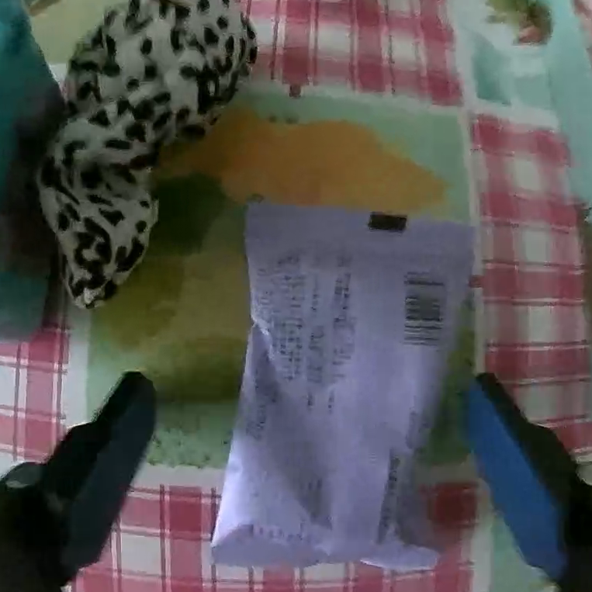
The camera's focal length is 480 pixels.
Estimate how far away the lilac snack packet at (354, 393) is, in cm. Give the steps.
Actual size ≈ 4.8 cm
Edge pixels: (243, 382), (437, 402)
Size in the image = √((437 − 243)² + (402 − 382)²) = 195 px
Depth = focal length × actual size / size in the image = 480 × 4.8 / 195 = 11.8 cm
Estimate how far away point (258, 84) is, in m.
0.147
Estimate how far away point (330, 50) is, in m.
0.155
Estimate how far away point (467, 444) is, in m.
0.130
